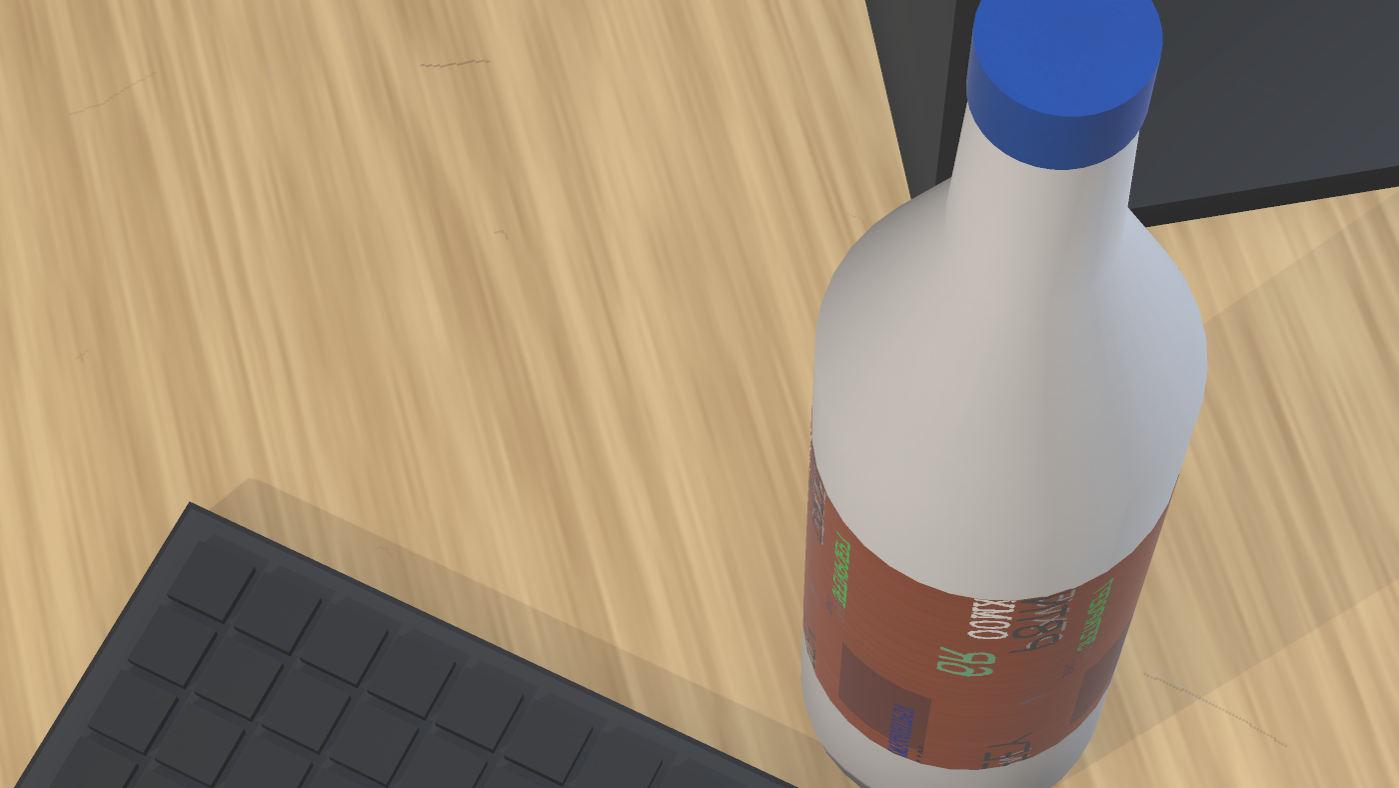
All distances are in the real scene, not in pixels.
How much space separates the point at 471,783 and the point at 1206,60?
0.280m

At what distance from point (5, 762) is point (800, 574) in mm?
204

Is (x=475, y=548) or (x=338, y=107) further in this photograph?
(x=338, y=107)

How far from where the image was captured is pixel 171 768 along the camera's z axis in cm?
71.9

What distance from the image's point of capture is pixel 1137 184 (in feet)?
2.578

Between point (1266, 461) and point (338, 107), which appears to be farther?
point (338, 107)

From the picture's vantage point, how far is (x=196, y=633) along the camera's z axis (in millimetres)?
732

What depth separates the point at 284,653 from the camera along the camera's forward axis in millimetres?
732

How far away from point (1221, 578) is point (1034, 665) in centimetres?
13.8

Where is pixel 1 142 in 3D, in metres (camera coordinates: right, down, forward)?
(-0.191, -0.069, 0.811)

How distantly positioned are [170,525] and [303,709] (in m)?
0.071

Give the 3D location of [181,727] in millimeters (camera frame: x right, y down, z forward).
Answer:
(-126, 81, 721)

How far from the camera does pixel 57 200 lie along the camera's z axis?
80.3cm

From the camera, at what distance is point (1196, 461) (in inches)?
30.12

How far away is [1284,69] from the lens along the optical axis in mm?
800

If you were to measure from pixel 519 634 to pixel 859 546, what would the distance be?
17.2 cm

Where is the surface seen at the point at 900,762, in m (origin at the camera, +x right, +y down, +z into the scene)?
(0.047, 0.087, 0.696)

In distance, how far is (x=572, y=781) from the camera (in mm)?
717

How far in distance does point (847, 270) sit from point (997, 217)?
0.076 metres

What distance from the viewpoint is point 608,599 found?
75.2 cm
